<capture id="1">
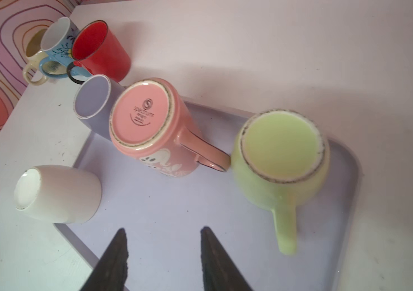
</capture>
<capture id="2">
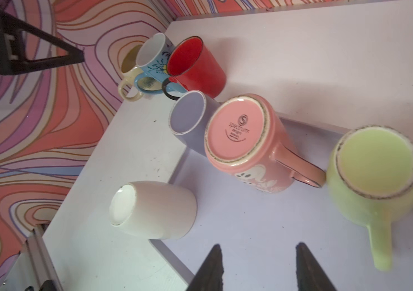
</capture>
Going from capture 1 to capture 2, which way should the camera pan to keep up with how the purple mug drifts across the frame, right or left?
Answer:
right
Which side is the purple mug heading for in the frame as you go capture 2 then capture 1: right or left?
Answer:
left
